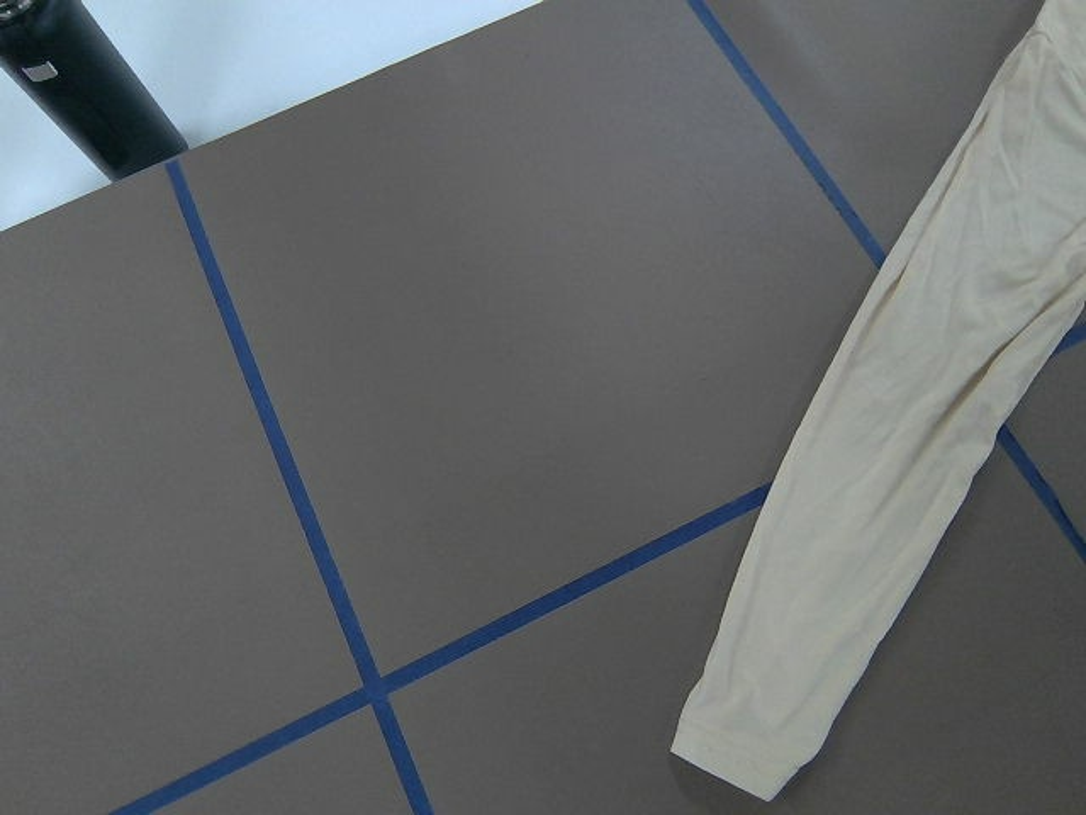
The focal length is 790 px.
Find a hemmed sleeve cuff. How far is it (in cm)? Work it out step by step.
Location: (759, 776)
Endpoints: (674, 739), (783, 785)
Size in the image = √((783 - 674)² + (785 - 739)²) = 118 px
Physical size ≈ 6.1 cm
Distance from the camera = focal length × physical size / size in the image = 790 × 6.1 / 118 = 40.8 cm
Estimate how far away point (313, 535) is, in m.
0.482
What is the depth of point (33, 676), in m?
0.463
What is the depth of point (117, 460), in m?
0.502
